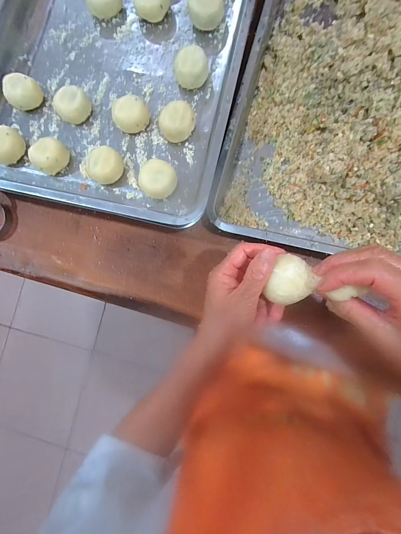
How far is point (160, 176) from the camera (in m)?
0.324
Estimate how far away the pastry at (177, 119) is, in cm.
35.5
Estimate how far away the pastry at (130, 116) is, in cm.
36.2
